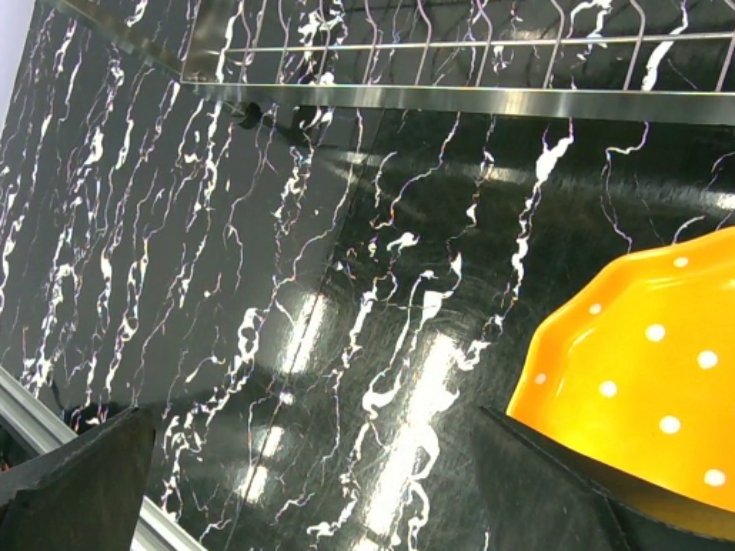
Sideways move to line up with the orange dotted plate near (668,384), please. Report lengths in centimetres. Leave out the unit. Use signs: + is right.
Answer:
+17.6
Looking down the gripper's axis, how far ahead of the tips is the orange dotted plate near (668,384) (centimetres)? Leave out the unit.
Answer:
8.0
